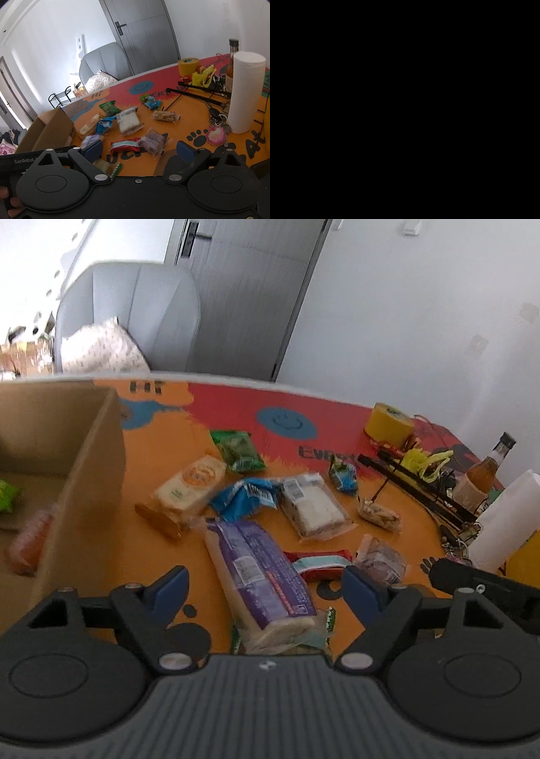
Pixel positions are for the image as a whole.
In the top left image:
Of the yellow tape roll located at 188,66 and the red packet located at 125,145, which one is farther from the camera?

The yellow tape roll.

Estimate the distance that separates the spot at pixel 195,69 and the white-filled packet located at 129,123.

27.9 cm.

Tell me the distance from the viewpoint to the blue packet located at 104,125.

30.4 cm.

